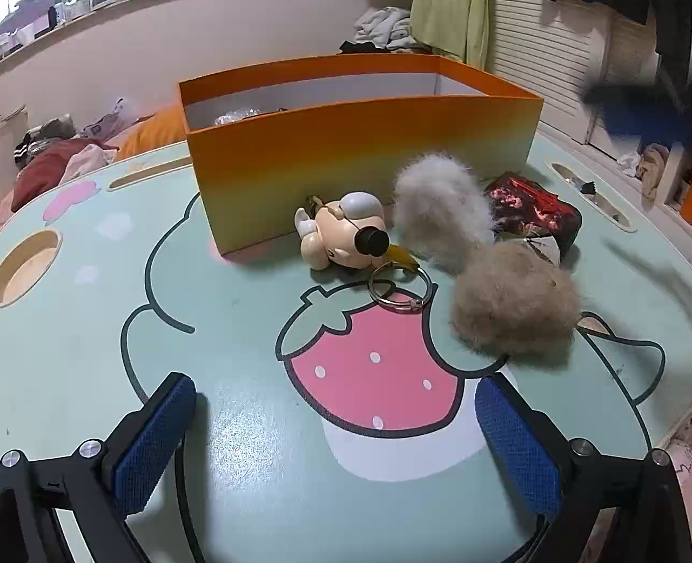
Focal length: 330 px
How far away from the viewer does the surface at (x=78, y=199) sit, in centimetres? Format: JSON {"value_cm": 20.6}
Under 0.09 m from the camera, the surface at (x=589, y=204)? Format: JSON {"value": false}
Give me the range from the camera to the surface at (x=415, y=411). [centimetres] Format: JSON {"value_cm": 10.9}
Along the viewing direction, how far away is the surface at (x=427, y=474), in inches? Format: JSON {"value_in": 3.7}
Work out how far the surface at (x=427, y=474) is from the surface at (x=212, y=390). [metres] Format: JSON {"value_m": 0.082}
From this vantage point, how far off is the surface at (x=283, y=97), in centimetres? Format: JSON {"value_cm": 24.3}
